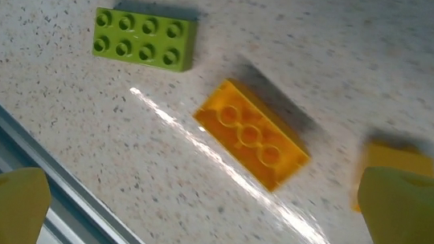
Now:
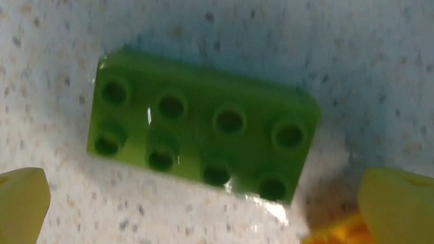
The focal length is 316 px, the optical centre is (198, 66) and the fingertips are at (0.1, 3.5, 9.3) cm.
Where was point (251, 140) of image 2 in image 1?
[160, 37]
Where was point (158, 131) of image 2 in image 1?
[120, 37]
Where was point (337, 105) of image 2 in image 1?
[213, 28]
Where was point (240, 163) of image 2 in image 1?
[156, 48]
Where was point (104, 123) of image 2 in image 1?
[98, 36]
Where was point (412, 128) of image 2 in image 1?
[252, 37]
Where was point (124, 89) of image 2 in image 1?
[105, 18]
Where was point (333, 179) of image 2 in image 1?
[218, 71]
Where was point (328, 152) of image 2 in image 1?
[213, 55]
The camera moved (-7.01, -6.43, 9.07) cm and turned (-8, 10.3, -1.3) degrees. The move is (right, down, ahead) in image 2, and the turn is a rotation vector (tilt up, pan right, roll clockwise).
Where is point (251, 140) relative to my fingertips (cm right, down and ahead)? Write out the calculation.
Same point in image 1: (160, 37)
Lens distortion: small
Without the rotation = (160, 37) rotated by (8, -10.3, 1.3) degrees = (100, -12)
Shift in y = -12 - 140 = -152 px
Pixels from centre = -12 - 66 = -78 px
Depth = (focal length * move down - pixels from centre * move ahead) / shift = (316 * (-6.43) - (-78) * 9.07) / (-152) = (-2031.88 - (-707.46)) / (-152) = -1324.42 / (-152) = 8.7 cm
Right of the camera = (x - centre x) * depth / focal length = (251 - 198) * 8.7 / 316 = 1.5 cm
Down from the camera = (y - centre y) * depth / focal length = (140 - 66) * 8.7 / 316 = 2.0 cm
Offset = (right, down, depth) - fingertips = (1.5, 2.0, 8.7) - (0.1, 3.5, 9.3) = (1.4, -1.5, -0.6) cm
Between the fingers? maybe
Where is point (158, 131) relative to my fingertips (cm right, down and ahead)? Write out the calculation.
Same point in image 1: (120, 37)
Lens distortion: small
Without the rotation = (120, 37) rotated by (8, -10.3, 1.3) degrees = (55, -15)
Shift in y = -15 - 131 = -146 px
Pixels from centre = -15 - 66 = -81 px
Depth = (focal length * move down - pixels from centre * move ahead) / shift = (316 * (-6.43) - (-81) * 9.07) / (-146) = (-2031.88 - (-734.67)) / (-146) = -1297.21 / (-146) = 8.9 cm
Right of the camera = (x - centre x) * depth / focal length = (158 - 198) * 8.9 / 316 = -1.1 cm
Down from the camera = (y - centre y) * depth / focal length = (131 - 66) * 8.9 / 316 = 1.8 cm
Offset = (right, down, depth) - fingertips = (-1.1, 1.8, 8.9) - (0.1, 3.5, 9.3) = (-1.2, -1.7, -0.4) cm
Between the fingers? maybe
